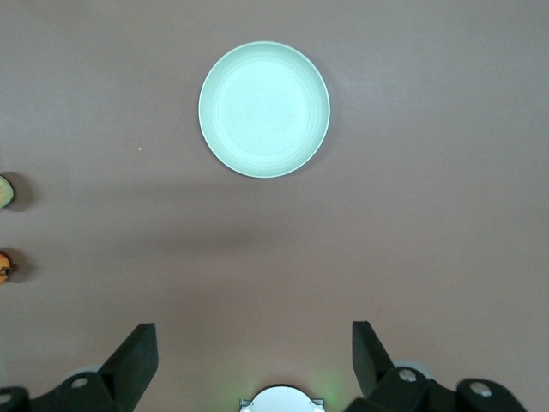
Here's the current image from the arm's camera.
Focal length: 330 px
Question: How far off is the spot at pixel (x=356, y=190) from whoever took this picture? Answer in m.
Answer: 0.613

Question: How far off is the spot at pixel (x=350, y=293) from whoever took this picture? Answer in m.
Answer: 0.659

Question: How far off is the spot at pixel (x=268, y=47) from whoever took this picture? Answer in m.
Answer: 0.551

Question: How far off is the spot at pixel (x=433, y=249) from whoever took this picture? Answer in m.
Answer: 0.632

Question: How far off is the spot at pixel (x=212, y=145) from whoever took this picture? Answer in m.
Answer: 0.587

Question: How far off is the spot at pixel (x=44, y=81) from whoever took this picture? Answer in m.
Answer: 0.590

